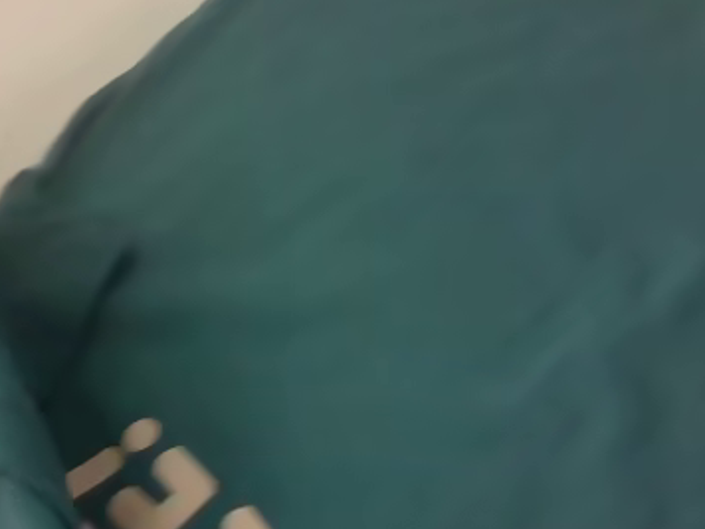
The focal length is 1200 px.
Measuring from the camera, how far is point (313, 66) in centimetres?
53.0

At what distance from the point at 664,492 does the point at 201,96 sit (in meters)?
0.288

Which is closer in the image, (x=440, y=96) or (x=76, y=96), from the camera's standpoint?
(x=440, y=96)

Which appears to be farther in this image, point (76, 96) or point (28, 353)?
point (76, 96)

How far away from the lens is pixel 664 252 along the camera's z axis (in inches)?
15.83

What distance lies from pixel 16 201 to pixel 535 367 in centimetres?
27.0

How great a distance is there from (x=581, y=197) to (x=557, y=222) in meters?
0.013

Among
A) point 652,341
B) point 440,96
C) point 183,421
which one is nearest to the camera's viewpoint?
point 652,341

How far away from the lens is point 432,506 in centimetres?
37.4

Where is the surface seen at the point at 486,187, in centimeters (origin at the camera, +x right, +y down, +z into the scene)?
(4.9, -2.8, 45.0)

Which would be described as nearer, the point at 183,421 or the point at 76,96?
the point at 183,421

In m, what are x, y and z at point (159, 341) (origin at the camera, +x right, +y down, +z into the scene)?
(-0.075, 0.030, 0.463)

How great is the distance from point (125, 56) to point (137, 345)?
19.3cm

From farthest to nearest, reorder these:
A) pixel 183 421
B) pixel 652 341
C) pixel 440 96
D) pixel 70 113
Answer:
pixel 70 113
pixel 440 96
pixel 183 421
pixel 652 341

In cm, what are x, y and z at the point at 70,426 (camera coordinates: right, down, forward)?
(-10.8, 6.2, 45.2)

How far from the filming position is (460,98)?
0.486 metres

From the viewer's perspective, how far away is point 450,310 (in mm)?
420

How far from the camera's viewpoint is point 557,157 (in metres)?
0.446

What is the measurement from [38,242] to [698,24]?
0.284m

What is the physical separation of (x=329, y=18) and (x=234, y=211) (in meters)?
0.113

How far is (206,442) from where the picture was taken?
1.389 feet

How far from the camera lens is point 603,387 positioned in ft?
1.240

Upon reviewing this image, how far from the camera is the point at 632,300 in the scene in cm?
39.4
